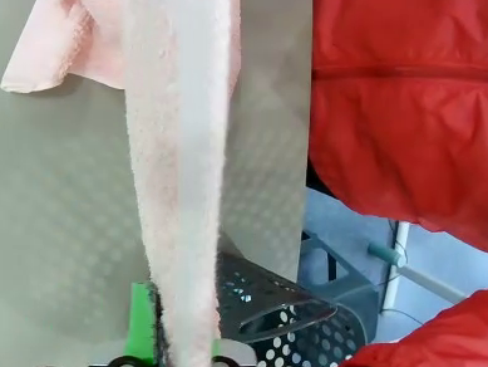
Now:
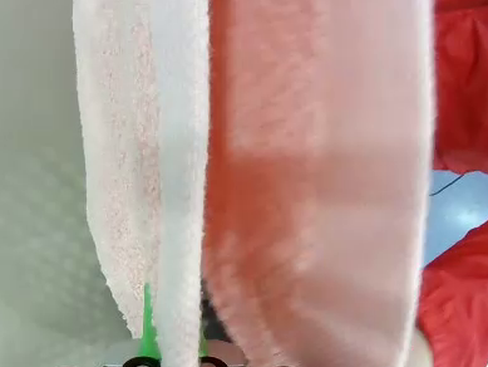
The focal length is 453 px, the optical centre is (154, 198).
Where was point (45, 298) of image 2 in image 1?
[47, 298]
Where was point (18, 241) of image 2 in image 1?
[19, 242]
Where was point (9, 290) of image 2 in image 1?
[10, 291]
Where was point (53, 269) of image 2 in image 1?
[54, 269]
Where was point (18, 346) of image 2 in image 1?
[19, 346]
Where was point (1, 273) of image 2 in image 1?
[2, 273]
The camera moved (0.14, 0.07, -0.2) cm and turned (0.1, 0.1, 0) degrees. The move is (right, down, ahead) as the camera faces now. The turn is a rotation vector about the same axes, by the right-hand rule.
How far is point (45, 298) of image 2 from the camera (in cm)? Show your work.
Match in image 1: (47, 298)
Lens distortion: small
With the camera's turn undone = (47, 298) rotated by (-0.1, -0.1, 0) degrees = (46, 299)
Parallax in x = 46 - 45 = 1 px, too small to triangulate
Estimated depth ≈ 52.6 cm
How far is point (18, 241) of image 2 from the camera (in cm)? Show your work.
Match in image 1: (19, 242)
Lens distortion: too large to triangulate
Estimated depth ≈ 50.1 cm
